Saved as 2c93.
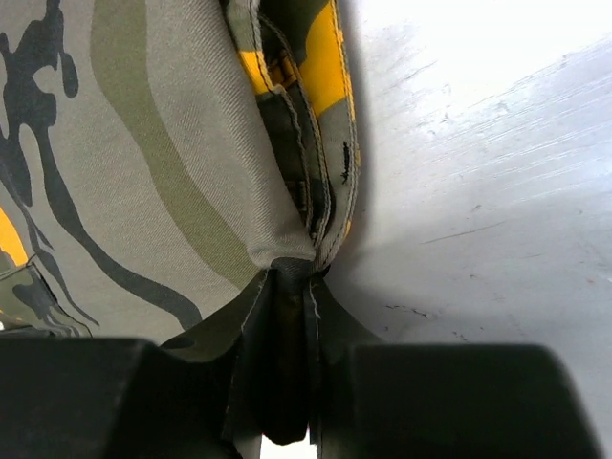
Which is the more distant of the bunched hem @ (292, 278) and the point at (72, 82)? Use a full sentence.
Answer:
Between the bunched hem @ (292, 278) and the point at (72, 82), the more distant from the lens is the point at (72, 82).
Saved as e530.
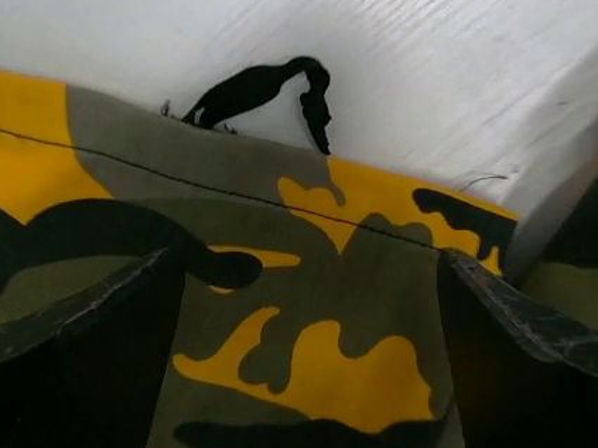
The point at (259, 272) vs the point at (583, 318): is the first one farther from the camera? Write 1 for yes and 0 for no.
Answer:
1
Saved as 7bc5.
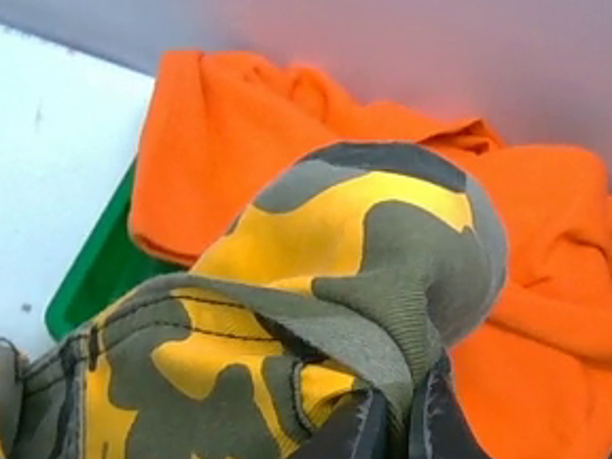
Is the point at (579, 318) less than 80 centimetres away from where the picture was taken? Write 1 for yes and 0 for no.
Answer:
1
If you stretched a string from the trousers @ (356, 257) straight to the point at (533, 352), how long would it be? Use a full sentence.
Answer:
The actual distance between the trousers @ (356, 257) and the point at (533, 352) is close to 41.9 centimetres.
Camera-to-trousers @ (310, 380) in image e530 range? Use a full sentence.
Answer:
From where the picture was taken, the trousers @ (310, 380) in image e530 is about 17.6 centimetres away.
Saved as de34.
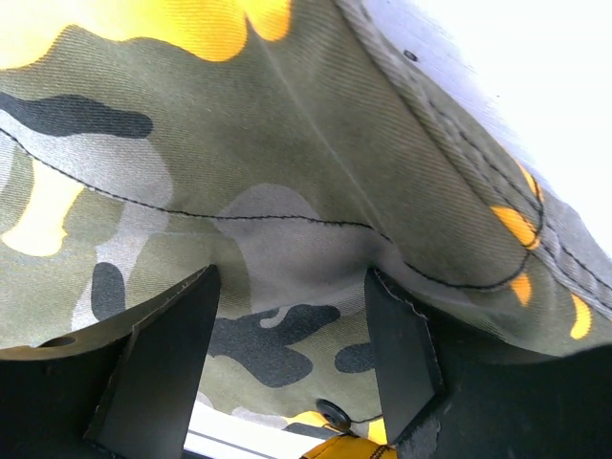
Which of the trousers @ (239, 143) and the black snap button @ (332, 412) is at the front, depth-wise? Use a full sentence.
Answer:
Out of the trousers @ (239, 143) and the black snap button @ (332, 412), closest to the camera is the trousers.
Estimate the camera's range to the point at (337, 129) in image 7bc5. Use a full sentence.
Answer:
From the lens, the point at (337, 129) in image 7bc5 is about 62.2 centimetres away.
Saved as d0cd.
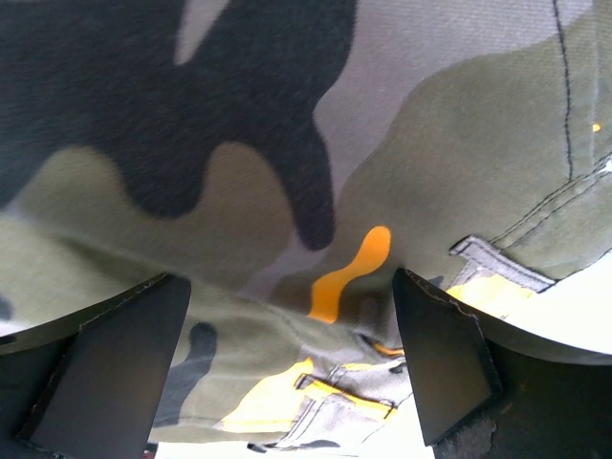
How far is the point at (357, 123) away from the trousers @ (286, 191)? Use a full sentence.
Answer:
The direct distance between the point at (357, 123) and the trousers @ (286, 191) works out to 2.9 centimetres.
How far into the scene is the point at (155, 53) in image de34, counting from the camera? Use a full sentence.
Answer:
Measured from the camera, the point at (155, 53) in image de34 is 9.6 centimetres away.
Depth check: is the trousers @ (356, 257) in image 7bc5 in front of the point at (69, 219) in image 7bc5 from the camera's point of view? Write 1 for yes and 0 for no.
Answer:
1
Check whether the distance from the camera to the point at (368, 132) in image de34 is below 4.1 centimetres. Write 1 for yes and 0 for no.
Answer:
0
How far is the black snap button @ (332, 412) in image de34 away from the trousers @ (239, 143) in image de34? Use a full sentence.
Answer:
From the black snap button @ (332, 412) in image de34 to the trousers @ (239, 143) in image de34 it is 14.8 centimetres.
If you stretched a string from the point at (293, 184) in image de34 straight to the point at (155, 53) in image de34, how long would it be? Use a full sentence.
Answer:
Measured in 3D, the distance from the point at (293, 184) in image de34 to the point at (155, 53) in image de34 is 5.2 centimetres.
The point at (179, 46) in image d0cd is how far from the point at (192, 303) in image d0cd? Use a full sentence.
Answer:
Going straight from the point at (192, 303) in image d0cd to the point at (179, 46) in image d0cd covers 10.1 centimetres.
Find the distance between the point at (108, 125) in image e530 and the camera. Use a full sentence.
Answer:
The range from the camera to the point at (108, 125) in image e530 is 17.3 centimetres.
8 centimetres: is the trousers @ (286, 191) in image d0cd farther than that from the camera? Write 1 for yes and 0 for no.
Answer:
1
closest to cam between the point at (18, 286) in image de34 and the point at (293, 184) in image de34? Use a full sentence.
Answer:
Of the point at (18, 286) in image de34 and the point at (293, 184) in image de34, the shallower in depth is the point at (293, 184) in image de34.
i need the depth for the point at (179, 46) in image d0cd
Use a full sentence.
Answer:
The distance between the lens and the point at (179, 46) in image d0cd is 8.5 centimetres.
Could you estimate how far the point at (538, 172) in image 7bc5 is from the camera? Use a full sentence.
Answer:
The distance between the camera and the point at (538, 172) in image 7bc5 comes out to 58.1 centimetres.
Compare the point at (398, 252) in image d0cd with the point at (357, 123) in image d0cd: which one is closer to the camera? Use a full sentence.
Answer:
Between the point at (357, 123) in image d0cd and the point at (398, 252) in image d0cd, the nearer to the camera turns out to be the point at (357, 123) in image d0cd.
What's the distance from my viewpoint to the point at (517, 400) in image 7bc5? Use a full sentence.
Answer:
The distance between the lens and the point at (517, 400) in image 7bc5 is 52.8 centimetres.
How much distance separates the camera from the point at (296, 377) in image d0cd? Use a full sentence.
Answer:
Relative to the camera, the point at (296, 377) in image d0cd sits at a depth of 19.6 centimetres.
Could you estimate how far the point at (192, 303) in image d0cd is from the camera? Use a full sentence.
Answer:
Measured from the camera, the point at (192, 303) in image d0cd is 15.4 centimetres away.
